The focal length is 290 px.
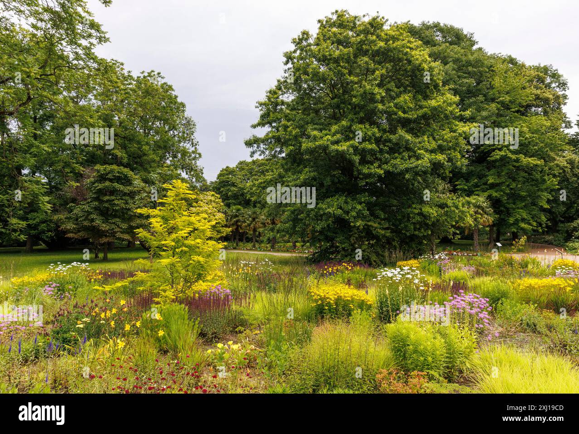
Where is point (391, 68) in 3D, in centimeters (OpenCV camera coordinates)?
(524, -759, 1479)

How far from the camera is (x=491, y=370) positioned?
365 cm

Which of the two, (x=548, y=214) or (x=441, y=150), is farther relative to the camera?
(x=548, y=214)

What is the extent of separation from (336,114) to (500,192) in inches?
697

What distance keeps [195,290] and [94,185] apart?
16.0 meters

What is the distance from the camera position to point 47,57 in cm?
1199

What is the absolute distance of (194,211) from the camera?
8.63m

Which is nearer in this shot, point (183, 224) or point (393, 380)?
point (393, 380)

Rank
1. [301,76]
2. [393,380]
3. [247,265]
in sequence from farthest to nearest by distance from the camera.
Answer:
[301,76] → [247,265] → [393,380]

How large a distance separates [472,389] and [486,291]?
4518mm

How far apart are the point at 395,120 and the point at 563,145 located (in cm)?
2183

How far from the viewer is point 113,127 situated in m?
23.0

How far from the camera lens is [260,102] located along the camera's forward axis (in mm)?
16480

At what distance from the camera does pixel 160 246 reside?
6.68 metres

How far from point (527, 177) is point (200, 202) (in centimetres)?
2695

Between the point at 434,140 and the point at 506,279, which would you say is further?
the point at 434,140

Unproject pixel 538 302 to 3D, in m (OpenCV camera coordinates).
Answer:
(5.88, 2.01, 6.79)

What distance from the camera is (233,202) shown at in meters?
40.0

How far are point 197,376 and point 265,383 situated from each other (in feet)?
2.75

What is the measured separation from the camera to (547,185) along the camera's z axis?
962 inches

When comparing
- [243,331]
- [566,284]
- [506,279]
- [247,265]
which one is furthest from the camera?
[247,265]
